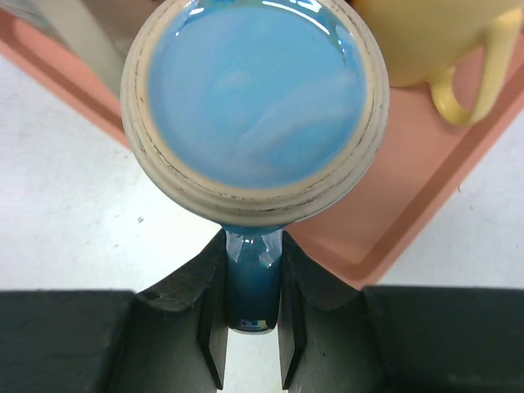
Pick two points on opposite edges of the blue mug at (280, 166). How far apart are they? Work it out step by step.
Actual size: about 7.1 cm
Opposite edges: (141, 166), (369, 166)
Size in pixels = 369 - 141 = 228 px
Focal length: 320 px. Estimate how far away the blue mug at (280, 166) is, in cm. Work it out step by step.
Distance from the camera = focal length * actual size / size in pixels = 320 * 7.1 / 228 = 10.0 cm
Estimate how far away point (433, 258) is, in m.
0.255
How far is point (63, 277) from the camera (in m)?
0.273
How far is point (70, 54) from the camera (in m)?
0.238
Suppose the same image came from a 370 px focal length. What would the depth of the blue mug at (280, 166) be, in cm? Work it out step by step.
Distance from the camera = focal length * actual size / size in pixels = 370 * 7.1 / 228 = 11.5 cm
